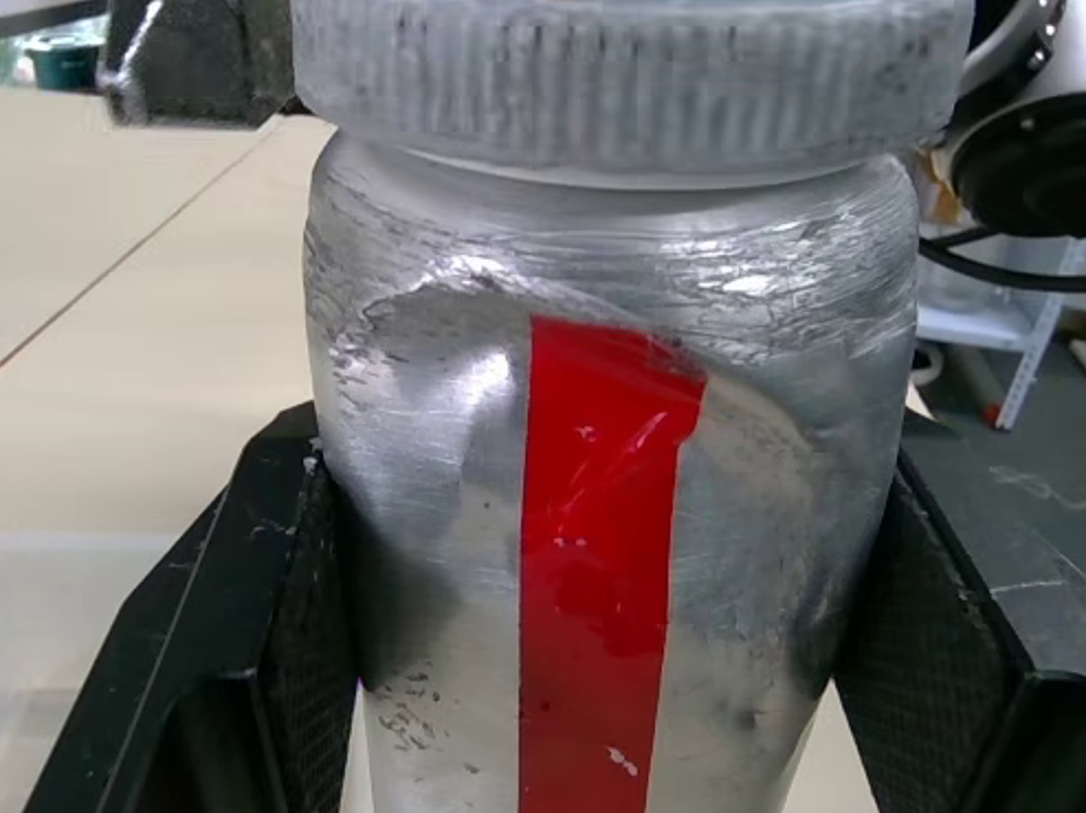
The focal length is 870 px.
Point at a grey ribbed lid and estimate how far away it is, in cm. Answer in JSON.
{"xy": [733, 62], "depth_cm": 5.2}
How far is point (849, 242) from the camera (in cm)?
6.0
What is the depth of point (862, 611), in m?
0.076
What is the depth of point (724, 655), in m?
0.068
